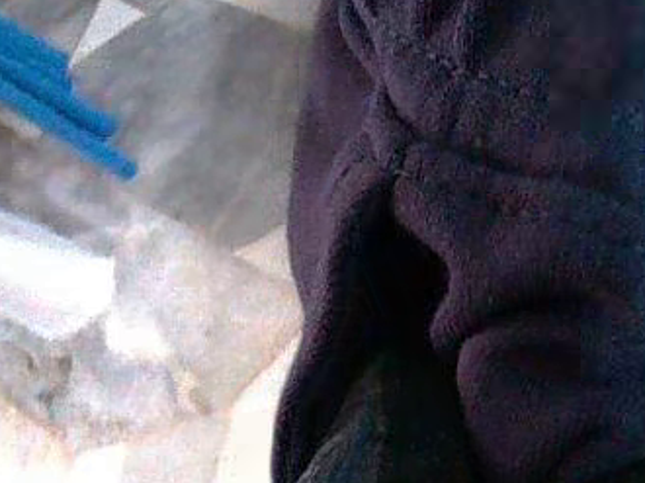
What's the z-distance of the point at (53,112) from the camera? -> 38.0 in
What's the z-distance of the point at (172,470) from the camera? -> 36.5 in
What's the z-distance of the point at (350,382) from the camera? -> 3.2 in
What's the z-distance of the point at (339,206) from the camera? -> 3.2 in
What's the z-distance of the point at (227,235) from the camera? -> 40.2 in
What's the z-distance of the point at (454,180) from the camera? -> 2.7 in
